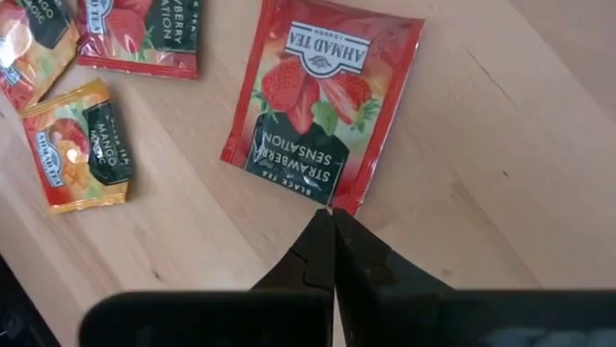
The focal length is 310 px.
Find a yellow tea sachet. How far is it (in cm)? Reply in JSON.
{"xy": [80, 153], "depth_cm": 17.4}
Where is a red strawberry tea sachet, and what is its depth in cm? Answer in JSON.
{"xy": [332, 56], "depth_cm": 11.7}
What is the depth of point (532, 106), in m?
0.104
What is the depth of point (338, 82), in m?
0.118
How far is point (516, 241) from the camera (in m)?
0.111
